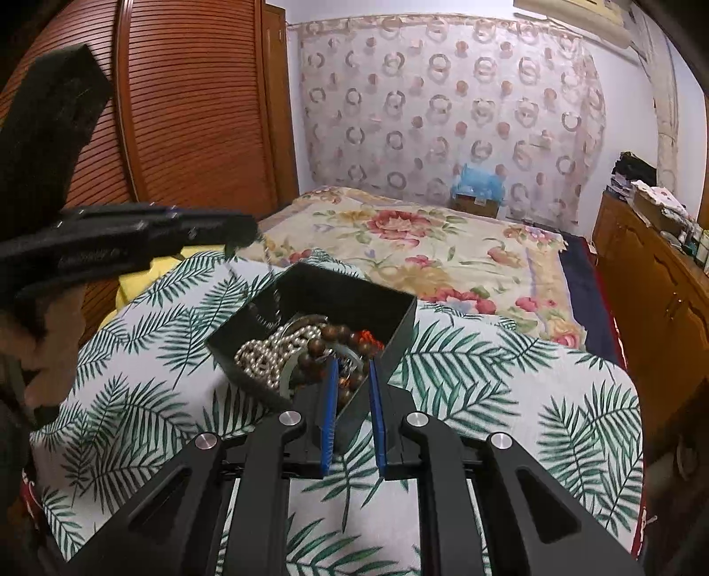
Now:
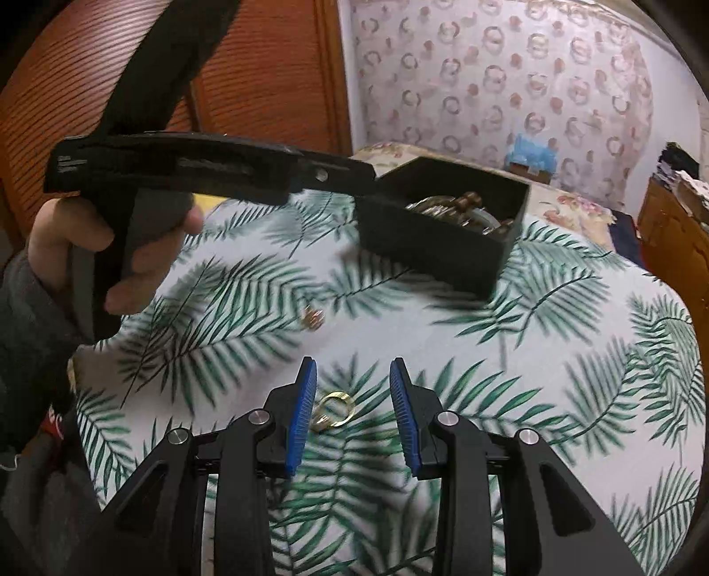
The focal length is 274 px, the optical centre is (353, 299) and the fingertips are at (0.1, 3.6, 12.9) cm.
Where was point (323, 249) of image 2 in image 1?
[201, 379]
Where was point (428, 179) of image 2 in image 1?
[301, 294]
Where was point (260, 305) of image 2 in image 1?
[151, 438]
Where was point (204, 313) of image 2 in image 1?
[115, 436]
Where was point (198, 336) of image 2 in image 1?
[112, 459]
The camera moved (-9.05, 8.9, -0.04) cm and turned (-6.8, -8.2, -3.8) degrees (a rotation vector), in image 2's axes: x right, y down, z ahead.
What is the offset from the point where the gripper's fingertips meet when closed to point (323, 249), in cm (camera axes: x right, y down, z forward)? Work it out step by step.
In image 1: (201, 379)
Lens distortion: too large to triangulate
Depth ≈ 25.7 cm
Right of the camera = (x - centre x) × depth / focal length = (323 - 353) × 25.7 / 274 = -2.8 cm
Down from the camera = (y - centre y) × depth / focal length = (249 - 299) × 25.7 / 274 = -4.7 cm
Offset = (right, down, depth) - fingertips = (-2.8, -4.7, 25.7) - (0.1, 3.6, 12.9) = (-2.9, -8.3, 12.8) cm
If I closed now, would that point be between the fingertips? no
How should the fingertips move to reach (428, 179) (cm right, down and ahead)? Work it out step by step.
In image 1: (301, 294)
Lens distortion: too large to triangulate
Depth ≈ 27.9 cm
Right of the camera ≈ 8.5 cm
Down from the camera ≈ -13.5 cm
Offset = (right, down, depth) - fingertips = (8.5, -13.5, 27.9) - (0.1, 3.6, 12.9) = (8.4, -17.1, 15.0) cm
If I closed now, would that point be between the fingertips? no
